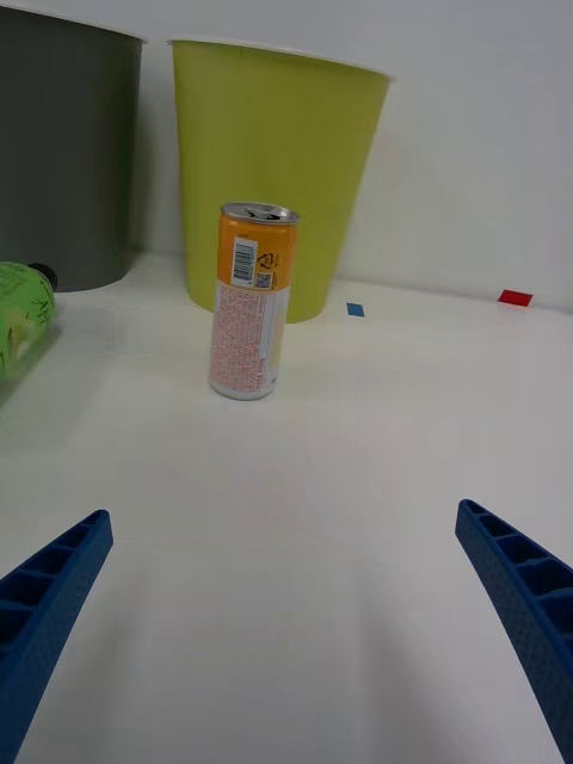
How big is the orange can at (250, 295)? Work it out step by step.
True span ~ 13.8 cm
Edges: (238, 397), (261, 204)
Apparent span = sqrt((261 - 238)**2 + (397 - 204)**2) = 194 px
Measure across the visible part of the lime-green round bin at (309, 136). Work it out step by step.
True span ~ 16.6 cm
Edges: (180, 169), (355, 196)
Apparent span = sqrt((355 - 180)**2 + (196 - 169)**2) = 177 px
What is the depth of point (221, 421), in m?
0.329
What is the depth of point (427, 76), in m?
0.503
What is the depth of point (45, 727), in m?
0.164
